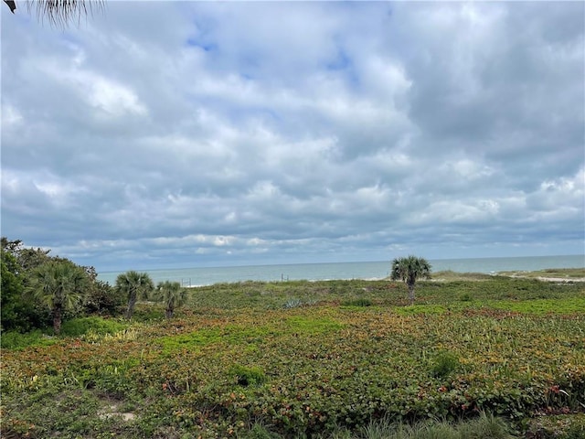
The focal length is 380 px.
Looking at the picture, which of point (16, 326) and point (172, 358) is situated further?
point (16, 326)

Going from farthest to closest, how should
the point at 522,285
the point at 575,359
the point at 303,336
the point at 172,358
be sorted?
the point at 522,285, the point at 303,336, the point at 172,358, the point at 575,359

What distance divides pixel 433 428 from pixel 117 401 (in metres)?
5.87

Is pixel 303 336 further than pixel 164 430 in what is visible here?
Yes

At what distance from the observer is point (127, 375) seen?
8.44 m

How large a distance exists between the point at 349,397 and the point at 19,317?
14.0m

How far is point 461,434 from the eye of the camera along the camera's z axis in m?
5.05

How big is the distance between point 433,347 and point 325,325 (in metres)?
5.28

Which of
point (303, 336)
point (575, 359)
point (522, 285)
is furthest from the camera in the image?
point (522, 285)

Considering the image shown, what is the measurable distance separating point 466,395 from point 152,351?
8.16 m

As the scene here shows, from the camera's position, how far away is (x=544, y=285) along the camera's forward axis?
1255 inches

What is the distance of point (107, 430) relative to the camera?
5840mm

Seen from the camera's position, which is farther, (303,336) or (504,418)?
(303,336)

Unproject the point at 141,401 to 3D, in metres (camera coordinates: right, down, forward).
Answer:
(-2.79, 3.34, 7.06)

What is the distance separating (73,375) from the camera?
8773 mm

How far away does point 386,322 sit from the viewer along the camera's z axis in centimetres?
1416

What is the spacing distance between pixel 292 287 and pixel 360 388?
32.5 m

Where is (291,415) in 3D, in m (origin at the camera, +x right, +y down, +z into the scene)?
(-0.02, 2.99, 5.84)

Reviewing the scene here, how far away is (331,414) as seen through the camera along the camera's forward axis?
581cm

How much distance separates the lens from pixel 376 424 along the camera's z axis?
582cm

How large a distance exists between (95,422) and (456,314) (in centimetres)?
1452

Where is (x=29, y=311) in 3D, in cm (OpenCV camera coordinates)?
(-1017, 356, 1484)

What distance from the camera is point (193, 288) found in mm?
41125
